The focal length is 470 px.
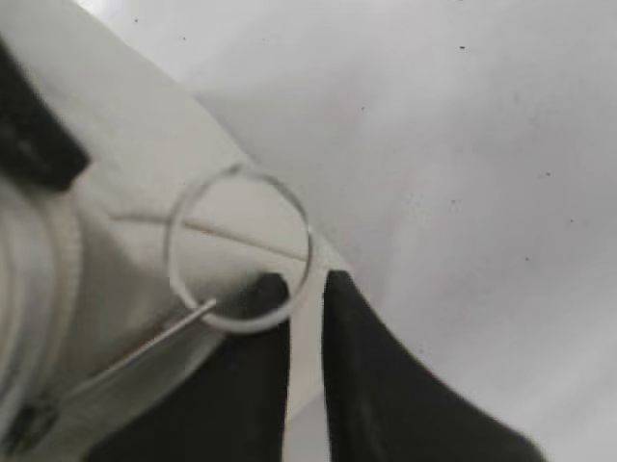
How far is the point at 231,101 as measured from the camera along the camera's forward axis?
8.99 inches

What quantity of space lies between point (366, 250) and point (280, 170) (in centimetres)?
5.5

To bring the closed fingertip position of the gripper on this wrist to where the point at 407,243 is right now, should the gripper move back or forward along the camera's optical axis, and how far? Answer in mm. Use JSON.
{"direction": "forward", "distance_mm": 54}

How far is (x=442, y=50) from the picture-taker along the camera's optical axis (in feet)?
0.63

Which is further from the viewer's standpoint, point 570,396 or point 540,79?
point 540,79

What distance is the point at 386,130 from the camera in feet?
0.63

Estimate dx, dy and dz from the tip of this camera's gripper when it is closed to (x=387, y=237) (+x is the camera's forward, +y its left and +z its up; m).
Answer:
(0.058, -0.030, 0.016)

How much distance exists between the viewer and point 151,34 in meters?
0.27

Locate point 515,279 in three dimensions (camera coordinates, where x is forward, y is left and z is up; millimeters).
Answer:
(157, -67, -22)

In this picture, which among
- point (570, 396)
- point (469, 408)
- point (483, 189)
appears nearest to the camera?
point (469, 408)

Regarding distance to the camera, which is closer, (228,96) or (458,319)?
(458,319)

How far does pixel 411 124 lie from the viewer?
0.615 feet

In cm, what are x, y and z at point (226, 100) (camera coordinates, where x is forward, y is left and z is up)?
(23.0, 4.1, 5.5)

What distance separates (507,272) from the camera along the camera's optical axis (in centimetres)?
15.9

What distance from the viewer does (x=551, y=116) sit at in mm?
167

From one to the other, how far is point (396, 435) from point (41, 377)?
0.150 ft

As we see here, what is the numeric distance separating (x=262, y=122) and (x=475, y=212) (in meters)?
0.10

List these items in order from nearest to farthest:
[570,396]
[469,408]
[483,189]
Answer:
[469,408]
[570,396]
[483,189]

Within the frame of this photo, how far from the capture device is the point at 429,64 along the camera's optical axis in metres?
0.19

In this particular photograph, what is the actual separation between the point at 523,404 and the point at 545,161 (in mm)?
80

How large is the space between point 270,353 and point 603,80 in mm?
152

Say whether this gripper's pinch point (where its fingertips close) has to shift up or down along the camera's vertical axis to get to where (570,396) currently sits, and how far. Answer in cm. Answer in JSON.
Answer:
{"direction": "down", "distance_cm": 2.9}

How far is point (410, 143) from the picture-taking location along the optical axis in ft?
0.61

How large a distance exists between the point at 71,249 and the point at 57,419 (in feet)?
0.08

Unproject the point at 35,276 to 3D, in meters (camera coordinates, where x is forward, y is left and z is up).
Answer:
(0.057, 0.033, -0.008)

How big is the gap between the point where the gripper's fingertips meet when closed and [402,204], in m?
0.07

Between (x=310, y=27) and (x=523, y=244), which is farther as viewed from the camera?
(x=310, y=27)
